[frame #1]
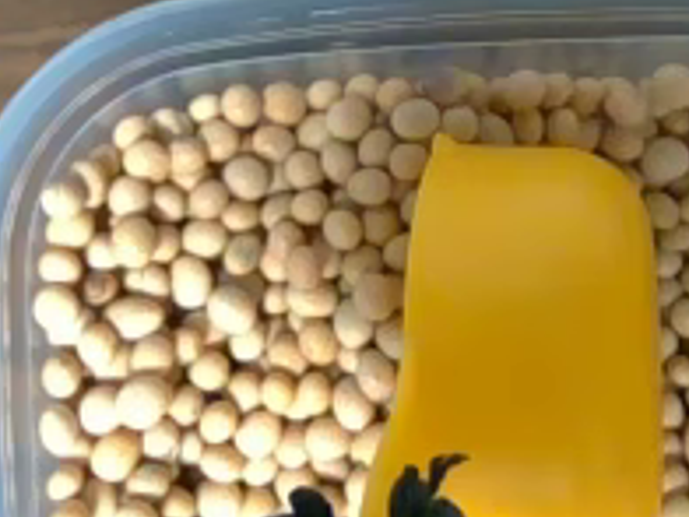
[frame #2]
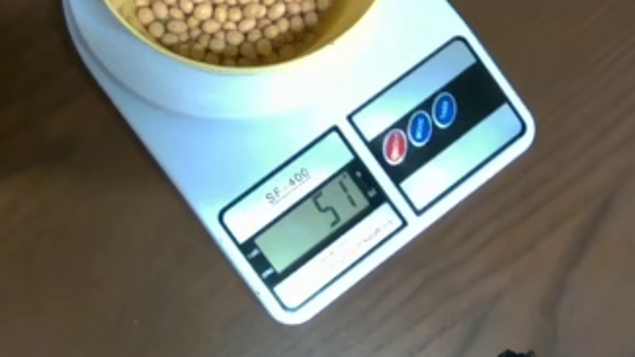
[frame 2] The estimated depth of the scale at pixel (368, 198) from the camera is 29.1 centimetres.
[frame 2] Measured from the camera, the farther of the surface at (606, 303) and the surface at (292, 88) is the surface at (606, 303).
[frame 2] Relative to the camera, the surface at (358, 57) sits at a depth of 29.6 centimetres.
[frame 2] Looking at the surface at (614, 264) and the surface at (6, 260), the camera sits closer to the surface at (6, 260).
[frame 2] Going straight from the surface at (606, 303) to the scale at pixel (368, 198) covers 12.7 centimetres.
